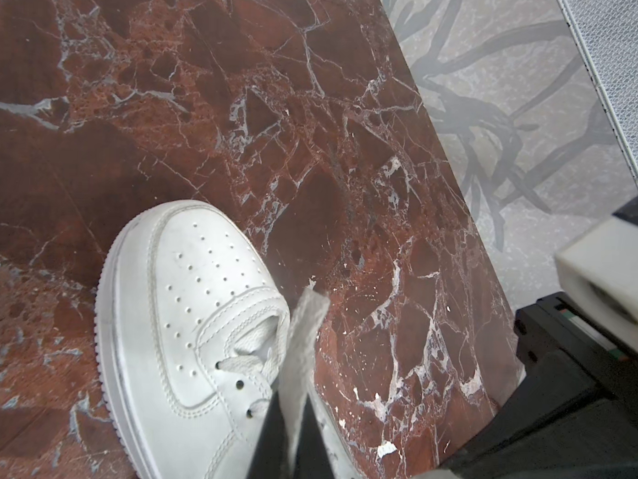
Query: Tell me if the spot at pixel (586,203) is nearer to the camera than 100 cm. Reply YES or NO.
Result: YES.
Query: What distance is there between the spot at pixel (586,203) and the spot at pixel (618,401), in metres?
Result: Approx. 0.530 m.
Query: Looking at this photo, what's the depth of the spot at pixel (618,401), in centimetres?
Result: Approx. 13.5 cm.
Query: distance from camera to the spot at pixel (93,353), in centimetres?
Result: Approx. 16.2 cm.
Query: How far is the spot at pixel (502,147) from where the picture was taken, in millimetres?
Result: Approx. 584 mm.
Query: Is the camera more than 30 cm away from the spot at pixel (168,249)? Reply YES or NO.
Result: NO.
